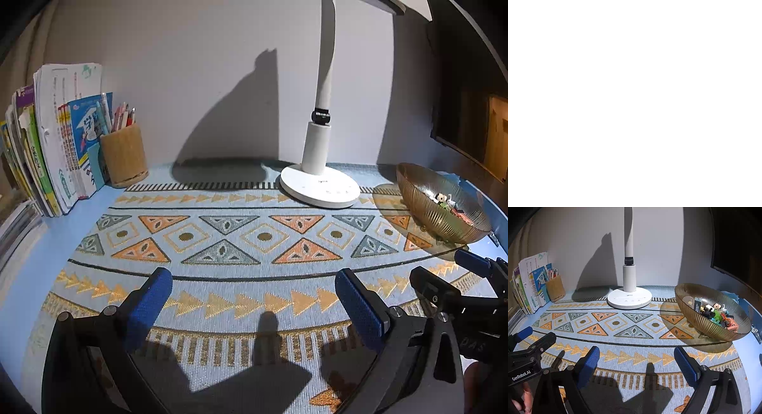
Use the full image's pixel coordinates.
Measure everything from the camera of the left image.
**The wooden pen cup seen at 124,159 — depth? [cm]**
32.1cm or so.

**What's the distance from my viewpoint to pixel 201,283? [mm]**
Roughly 182mm.

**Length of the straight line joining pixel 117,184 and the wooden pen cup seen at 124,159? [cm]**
Somewhere around 5.6cm.

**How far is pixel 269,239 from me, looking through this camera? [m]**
0.240m, roughly.

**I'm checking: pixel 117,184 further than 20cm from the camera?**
yes

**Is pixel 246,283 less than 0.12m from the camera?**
no

